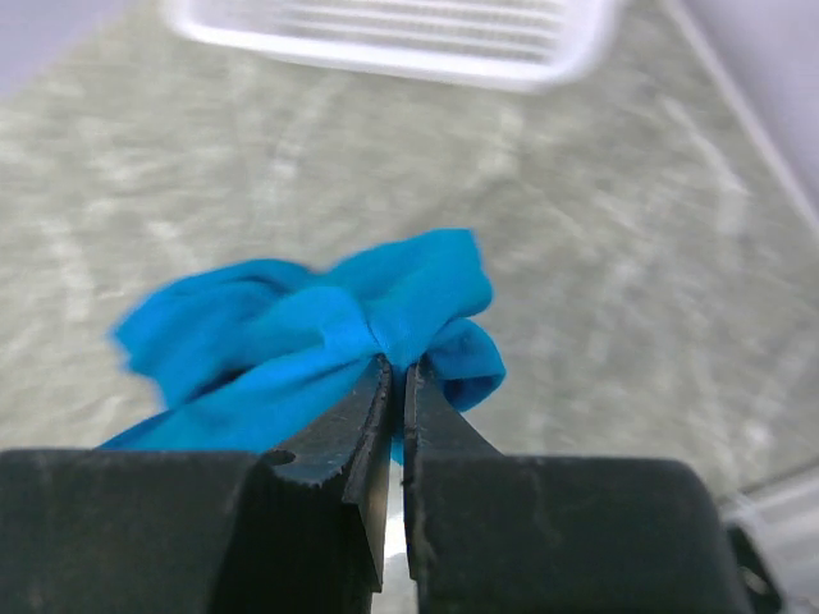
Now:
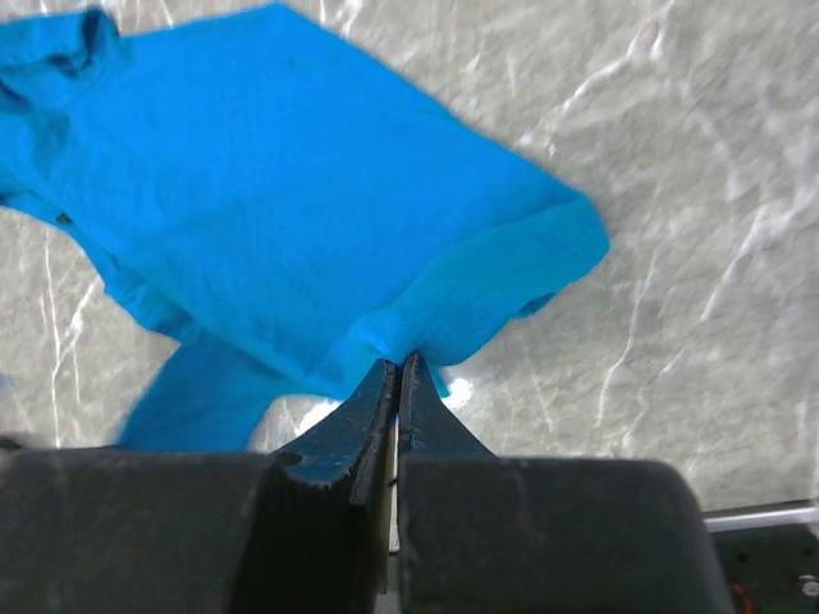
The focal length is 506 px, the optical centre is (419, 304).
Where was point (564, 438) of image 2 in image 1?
hidden
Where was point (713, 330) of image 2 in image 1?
[608, 368]
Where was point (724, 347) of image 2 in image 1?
[621, 380]
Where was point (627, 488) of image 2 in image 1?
on the gripper
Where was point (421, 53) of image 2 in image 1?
[338, 199]
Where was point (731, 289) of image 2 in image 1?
[612, 332]
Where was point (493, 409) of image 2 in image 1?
hidden
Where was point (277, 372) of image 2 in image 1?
hidden
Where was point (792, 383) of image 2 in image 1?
[683, 398]
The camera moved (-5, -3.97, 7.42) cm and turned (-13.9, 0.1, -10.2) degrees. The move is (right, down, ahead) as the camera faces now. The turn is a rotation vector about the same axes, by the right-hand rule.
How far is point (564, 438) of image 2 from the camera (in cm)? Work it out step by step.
Match in image 1: hidden, so can't triangulate
Depth by eye ≈ 37.7 cm
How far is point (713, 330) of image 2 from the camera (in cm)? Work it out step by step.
Match in image 1: (608, 368)
Lens distortion: small
Corrected for the turn = (608, 368) rotated by (13.9, -0.1, 10.2) degrees = (602, 277)
Parallax in x = 602 - 713 = -111 px
Pixels from centre = 602 - 419 = 183 px
Depth = (focal length * move right - pixels from centre * move ahead) / parallax = (506 * (-5) - 183 * 7.42) / (-111) = (-2530 - 1357.86) / (-111) = -3887.86 / (-111) = 35.0 cm
